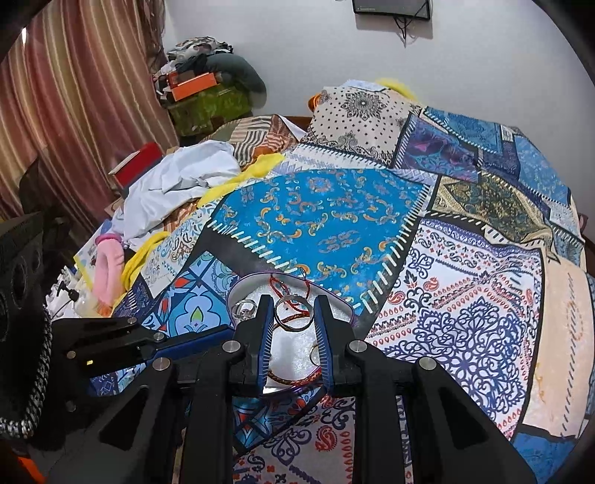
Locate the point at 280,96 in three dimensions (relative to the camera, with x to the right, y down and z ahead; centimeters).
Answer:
(-7.0, -105.9, 137.4)

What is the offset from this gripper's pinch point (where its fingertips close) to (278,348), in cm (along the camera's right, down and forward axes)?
(-0.9, 3.8, 2.7)

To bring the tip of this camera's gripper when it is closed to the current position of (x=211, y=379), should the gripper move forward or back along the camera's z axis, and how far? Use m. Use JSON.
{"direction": "back", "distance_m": 0.068}

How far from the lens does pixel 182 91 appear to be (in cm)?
105.0

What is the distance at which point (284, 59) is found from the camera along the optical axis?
3.709 feet

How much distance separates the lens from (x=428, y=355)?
12.9cm

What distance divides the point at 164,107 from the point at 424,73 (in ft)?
5.514

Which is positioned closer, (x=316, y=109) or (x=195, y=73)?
(x=316, y=109)

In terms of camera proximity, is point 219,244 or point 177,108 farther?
point 177,108

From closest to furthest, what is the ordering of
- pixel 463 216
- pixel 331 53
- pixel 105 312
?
1. pixel 463 216
2. pixel 105 312
3. pixel 331 53

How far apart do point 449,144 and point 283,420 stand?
0.602 m

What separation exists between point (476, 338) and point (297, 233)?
0.201m

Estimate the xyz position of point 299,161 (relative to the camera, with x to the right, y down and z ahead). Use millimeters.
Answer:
(21, -187, 481)

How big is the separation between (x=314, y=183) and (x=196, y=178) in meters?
0.484

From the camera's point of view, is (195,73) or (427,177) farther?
(195,73)

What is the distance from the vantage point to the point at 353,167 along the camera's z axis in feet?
1.426

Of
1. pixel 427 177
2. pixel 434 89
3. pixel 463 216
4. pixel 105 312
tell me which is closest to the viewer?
pixel 463 216

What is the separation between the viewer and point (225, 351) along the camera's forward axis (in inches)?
3.00

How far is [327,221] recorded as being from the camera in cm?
25.6

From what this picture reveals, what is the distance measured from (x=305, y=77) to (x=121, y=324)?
1576mm

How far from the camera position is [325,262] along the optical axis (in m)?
0.228

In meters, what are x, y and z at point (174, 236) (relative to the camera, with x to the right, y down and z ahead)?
(-0.166, -0.015, 0.302)

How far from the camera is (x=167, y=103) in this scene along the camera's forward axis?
1.200 meters

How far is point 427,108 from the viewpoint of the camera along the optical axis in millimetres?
525

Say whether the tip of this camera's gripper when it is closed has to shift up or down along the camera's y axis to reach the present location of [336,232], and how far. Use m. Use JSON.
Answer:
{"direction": "up", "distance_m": 0.052}

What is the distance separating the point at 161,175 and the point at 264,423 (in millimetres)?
767

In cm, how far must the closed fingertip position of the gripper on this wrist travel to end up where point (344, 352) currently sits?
5.5
